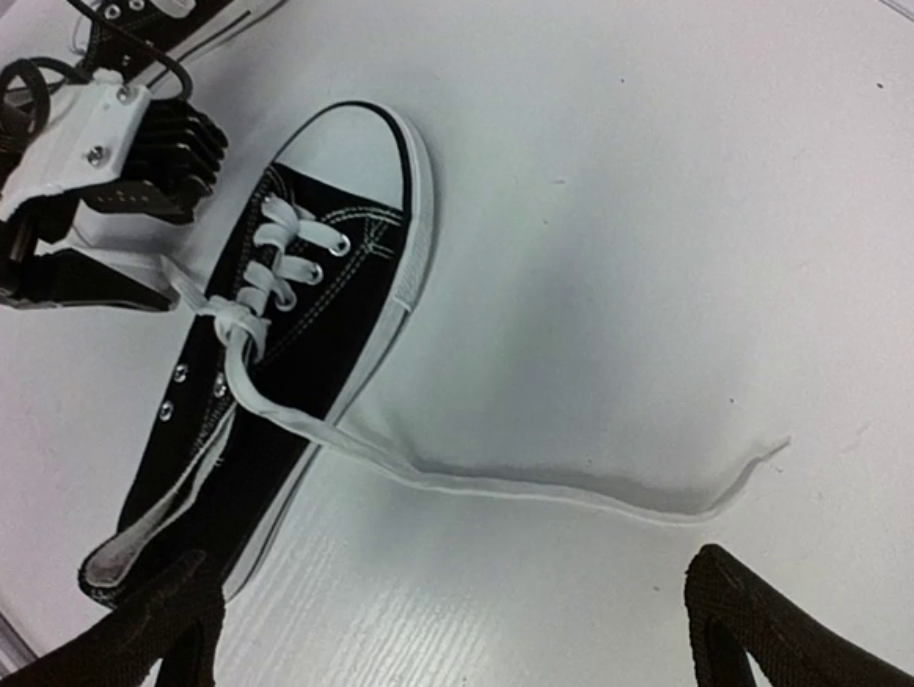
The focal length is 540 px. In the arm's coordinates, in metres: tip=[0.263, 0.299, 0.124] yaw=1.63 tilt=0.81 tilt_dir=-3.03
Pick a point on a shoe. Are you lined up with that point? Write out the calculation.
Shoe: at (346, 187)
Spot straight below the gripper: (479, 534)
Offset right in the picture ≈ -0.053 m
Offset up in the picture ≈ 0.142 m
Picture right, in the arm's axes = (cos(yaw), sin(yaw)) = (cos(1.63), sin(1.63)) = (-0.059, 0.998)
Picture up, in the arm's axes = (-sin(yaw), cos(yaw)) = (-0.998, -0.059)
Move = offset right × picture right + offset up × picture up = -0.053 × (-0.059, 0.998) + 0.142 × (-0.998, -0.059) = (-0.139, -0.061) m
New position = tip + move = (0.263, 0.299) + (-0.139, -0.061) = (0.124, 0.238) m
Length of the move = √((-0.139)² + (-0.061)²) = 0.152 m
Lined up (within 0.02 m)? 0.152 ≥ 0.02, so no
